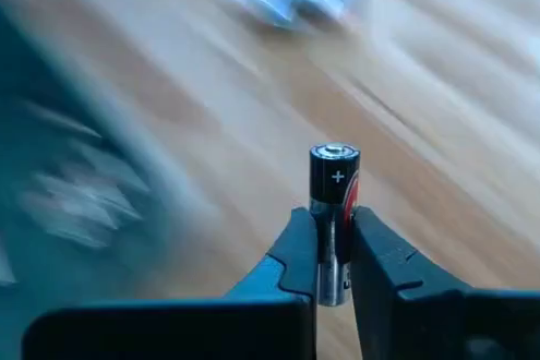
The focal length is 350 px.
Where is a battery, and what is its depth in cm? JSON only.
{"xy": [333, 156], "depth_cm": 9.0}
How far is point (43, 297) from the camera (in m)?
0.207
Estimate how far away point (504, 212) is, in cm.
21.9
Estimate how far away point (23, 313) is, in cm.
20.4
